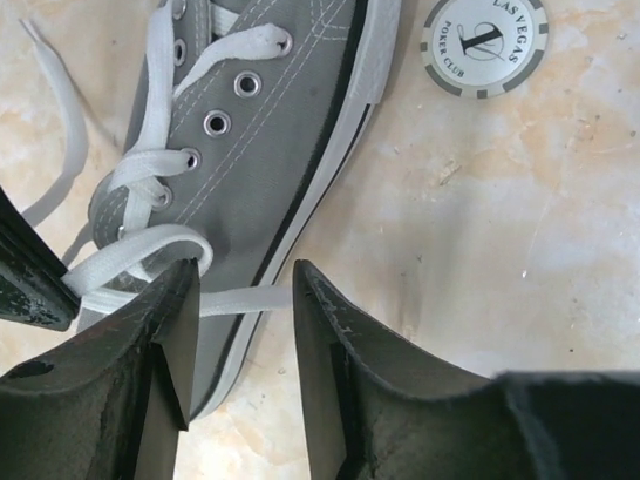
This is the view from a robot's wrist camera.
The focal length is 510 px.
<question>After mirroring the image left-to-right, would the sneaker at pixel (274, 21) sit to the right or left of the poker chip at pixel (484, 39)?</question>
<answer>right</answer>
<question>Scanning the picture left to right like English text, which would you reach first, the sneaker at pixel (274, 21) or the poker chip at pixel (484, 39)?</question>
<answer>the sneaker</answer>
